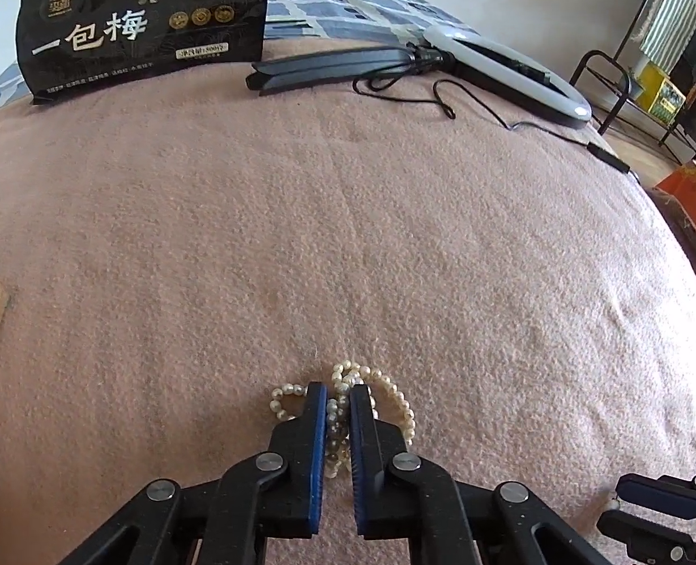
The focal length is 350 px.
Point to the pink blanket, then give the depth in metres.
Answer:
[390,230], 0.176 metres

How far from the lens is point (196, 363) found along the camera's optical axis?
4.82 inches

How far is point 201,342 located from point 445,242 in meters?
0.13

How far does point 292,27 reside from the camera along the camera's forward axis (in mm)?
377

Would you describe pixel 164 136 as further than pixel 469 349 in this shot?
Yes

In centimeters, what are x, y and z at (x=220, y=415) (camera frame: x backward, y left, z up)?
(-11.4, 4.6, -4.8)

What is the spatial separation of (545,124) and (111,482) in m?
0.45

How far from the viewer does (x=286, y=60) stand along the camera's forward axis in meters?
0.23

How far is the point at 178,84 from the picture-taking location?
23.1 centimetres

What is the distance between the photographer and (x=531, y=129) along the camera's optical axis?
0.29m

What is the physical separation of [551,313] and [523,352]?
36 millimetres

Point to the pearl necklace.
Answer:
[393, 393]

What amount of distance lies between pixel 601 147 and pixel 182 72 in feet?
1.57

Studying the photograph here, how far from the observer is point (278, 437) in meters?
0.09

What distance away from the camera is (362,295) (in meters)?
0.15

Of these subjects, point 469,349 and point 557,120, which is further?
point 557,120

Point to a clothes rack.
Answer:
[674,61]

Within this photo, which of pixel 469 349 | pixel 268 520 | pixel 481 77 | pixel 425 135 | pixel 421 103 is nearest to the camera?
pixel 268 520

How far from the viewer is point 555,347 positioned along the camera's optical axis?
156 millimetres

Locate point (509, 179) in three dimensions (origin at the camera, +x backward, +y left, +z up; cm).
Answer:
(-22.8, -11.8, 7.7)
